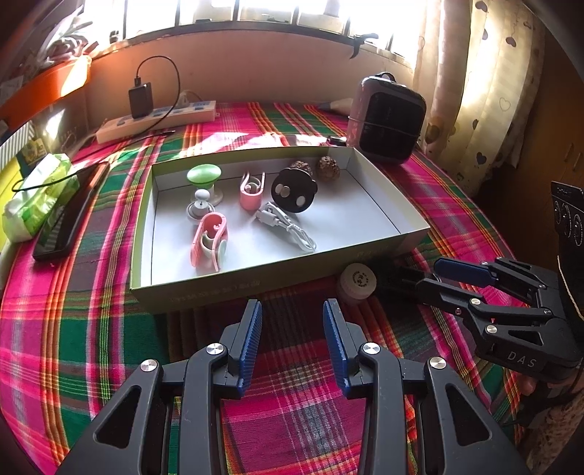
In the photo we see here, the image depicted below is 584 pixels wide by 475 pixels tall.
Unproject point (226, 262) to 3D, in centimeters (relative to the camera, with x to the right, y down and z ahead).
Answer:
(-5.0, 1.0, 16.9)

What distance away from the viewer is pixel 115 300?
0.13m

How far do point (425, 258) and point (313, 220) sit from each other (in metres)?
0.12

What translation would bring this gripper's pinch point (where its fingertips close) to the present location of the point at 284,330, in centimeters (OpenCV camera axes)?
(-0.5, 2.0, 1.3)

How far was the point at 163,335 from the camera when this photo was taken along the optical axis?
0.13 meters

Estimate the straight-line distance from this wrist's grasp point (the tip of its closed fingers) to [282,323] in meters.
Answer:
0.02

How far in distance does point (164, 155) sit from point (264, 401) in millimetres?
313

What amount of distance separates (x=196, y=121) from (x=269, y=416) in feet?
1.42

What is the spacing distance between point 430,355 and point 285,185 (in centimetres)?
20.0

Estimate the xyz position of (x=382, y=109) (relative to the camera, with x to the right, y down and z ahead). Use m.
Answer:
(0.126, -0.193, 0.251)

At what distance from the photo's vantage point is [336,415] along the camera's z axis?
11.0 centimetres

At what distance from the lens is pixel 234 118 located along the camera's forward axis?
14.63 inches

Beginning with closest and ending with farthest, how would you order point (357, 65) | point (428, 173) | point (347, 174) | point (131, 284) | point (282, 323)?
point (131, 284) < point (282, 323) < point (347, 174) < point (428, 173) < point (357, 65)

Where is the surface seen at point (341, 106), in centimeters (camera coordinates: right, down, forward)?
(11.7, -33.7, 44.7)

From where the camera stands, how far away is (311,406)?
11.4 cm

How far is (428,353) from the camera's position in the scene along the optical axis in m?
0.14

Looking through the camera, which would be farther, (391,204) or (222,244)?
(391,204)

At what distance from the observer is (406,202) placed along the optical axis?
201 millimetres

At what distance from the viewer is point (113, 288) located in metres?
0.14

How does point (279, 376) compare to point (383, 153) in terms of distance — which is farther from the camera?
point (383, 153)

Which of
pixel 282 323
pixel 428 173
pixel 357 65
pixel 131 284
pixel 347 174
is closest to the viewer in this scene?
pixel 131 284

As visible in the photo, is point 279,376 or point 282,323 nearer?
point 279,376

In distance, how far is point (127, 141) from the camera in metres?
0.29

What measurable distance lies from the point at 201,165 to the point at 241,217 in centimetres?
6.7

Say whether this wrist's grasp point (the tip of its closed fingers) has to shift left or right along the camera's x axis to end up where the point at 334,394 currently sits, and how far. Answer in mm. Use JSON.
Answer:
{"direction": "right", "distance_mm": 27}

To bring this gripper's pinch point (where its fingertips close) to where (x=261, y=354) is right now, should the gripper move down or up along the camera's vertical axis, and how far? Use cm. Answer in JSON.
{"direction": "down", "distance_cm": 3.2}

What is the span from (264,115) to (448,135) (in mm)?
431
